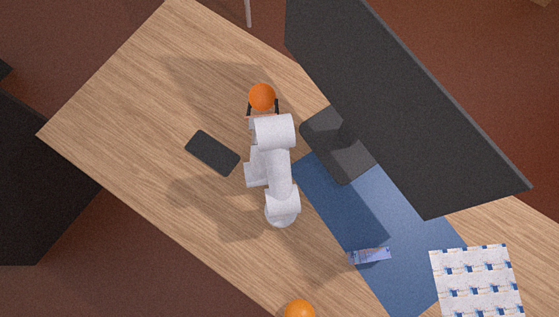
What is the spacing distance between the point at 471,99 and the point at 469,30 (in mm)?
467

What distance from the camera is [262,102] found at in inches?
36.07

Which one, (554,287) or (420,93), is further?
(554,287)

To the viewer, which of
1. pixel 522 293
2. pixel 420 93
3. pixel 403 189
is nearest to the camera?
pixel 420 93

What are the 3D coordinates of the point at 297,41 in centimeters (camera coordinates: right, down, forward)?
(4.5, -28.9, 87.5)

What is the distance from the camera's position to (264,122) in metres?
0.667

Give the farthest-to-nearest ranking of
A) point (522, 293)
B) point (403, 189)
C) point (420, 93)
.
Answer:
point (522, 293), point (403, 189), point (420, 93)

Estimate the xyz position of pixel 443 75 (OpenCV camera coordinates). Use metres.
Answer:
(0.957, -0.483, 2.055)

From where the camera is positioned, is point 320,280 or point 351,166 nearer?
point 320,280

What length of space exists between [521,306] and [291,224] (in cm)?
62.0

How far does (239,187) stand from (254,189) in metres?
0.042

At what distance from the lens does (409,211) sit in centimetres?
96.0

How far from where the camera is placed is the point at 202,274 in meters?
1.710

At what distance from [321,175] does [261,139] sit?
0.368 metres

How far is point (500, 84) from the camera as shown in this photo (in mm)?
2044

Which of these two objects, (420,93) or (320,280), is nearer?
(420,93)

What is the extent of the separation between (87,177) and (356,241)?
1329mm

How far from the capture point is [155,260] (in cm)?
172.4

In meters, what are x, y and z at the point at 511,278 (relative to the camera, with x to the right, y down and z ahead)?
(0.602, 0.311, 0.914)

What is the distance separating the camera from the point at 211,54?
109.3cm

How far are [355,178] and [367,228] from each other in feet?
0.449

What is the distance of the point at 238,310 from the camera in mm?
1665

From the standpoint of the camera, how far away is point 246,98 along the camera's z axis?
1.051 meters
